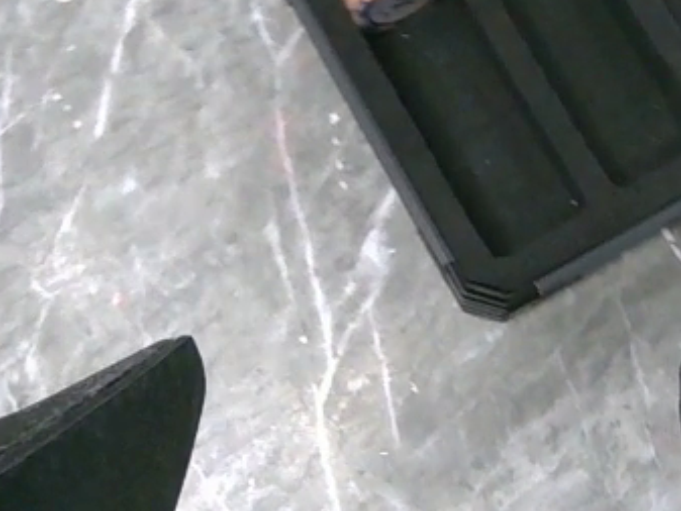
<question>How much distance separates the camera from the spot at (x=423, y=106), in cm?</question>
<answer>34.4</answer>
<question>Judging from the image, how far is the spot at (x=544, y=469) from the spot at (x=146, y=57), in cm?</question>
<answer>24.7</answer>
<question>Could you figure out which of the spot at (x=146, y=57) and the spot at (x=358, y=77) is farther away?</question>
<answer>spot at (x=146, y=57)</answer>
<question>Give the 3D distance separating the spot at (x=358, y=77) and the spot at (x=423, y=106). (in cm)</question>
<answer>3.1</answer>
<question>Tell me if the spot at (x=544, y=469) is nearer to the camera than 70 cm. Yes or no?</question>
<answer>yes</answer>
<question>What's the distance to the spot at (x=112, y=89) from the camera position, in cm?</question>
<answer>39.9</answer>
